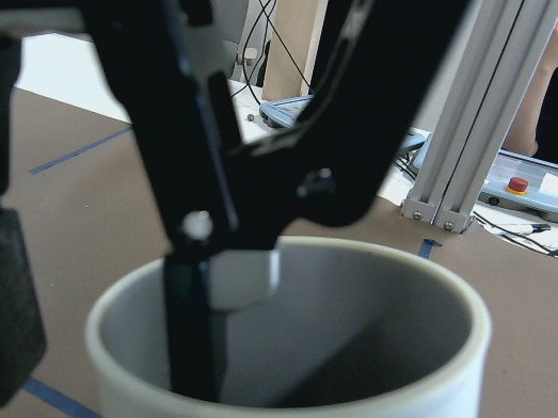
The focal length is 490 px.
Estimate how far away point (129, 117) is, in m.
0.078
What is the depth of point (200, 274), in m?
0.088
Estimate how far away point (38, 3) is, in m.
0.074
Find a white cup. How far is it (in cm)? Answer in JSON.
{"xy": [368, 328], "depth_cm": 14.8}
